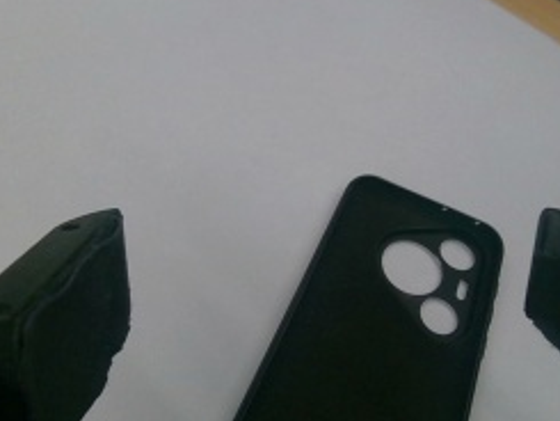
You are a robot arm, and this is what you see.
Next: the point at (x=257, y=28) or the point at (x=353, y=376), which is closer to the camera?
Pretty sure it's the point at (x=353, y=376).

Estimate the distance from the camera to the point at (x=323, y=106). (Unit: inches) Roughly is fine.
About 11 inches from the camera.

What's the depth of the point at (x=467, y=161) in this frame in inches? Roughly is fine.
11 inches from the camera.

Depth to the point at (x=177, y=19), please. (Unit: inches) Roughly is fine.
About 12 inches from the camera.

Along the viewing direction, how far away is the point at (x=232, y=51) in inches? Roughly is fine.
Roughly 12 inches from the viewpoint.

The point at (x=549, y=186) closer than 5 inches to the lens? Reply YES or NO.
NO

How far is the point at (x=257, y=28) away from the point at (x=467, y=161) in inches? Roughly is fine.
Somewhere around 6 inches.

